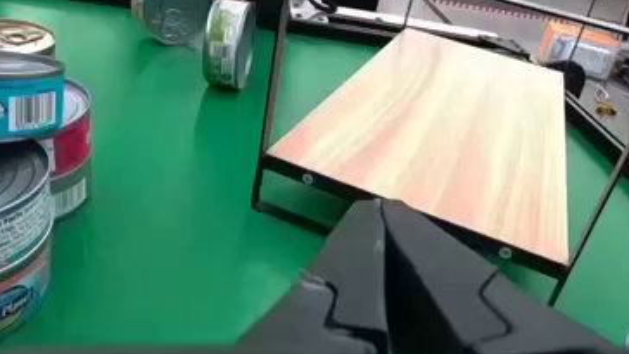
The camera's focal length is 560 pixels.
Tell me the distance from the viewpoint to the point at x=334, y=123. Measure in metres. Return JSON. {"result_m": 0.417}
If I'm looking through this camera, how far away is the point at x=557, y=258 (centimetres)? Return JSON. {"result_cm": 31.7}
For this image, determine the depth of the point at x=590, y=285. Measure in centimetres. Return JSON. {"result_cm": 38.4}
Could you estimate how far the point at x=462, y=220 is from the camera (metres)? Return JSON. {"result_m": 0.337}
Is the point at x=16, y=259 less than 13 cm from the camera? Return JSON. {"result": false}
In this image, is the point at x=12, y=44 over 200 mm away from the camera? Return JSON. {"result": true}
